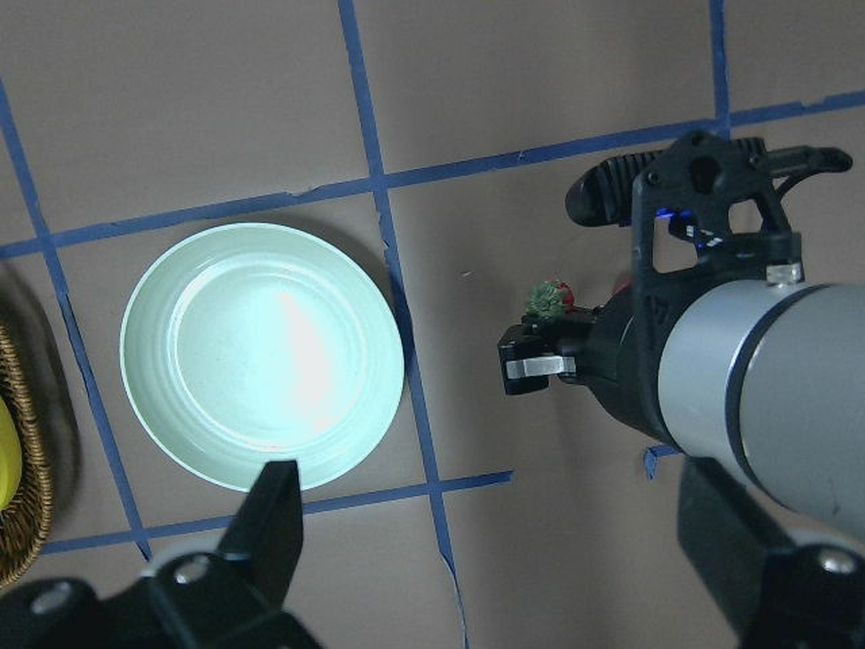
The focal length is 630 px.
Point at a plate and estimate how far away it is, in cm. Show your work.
Pixel: (261, 356)
Edges: (119, 357), (403, 357)
Size in the image = 403 - 119 = 284 px
Actual size ≈ 19.7 cm
Depth = focal length × actual size / size in the image = 630 × 19.7 / 284 = 43.7 cm
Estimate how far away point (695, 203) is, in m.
0.245
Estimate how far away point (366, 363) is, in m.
0.457
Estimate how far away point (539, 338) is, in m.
0.345
